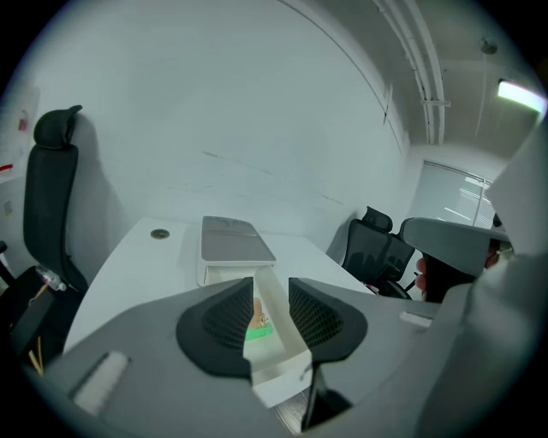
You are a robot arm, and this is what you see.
- How much distance lies between pixel 299,321 and pixel 258,317, point to point? (in metres)
- 0.190 meters
- What's the as-the-crow-flies distance from pixel 275,313 to pixel 358,240? (in metres)
- 1.065 meters
- Give an estimate of the distance between pixel 259,296 and pixel 195,221. (in metres)
- 0.422 meters
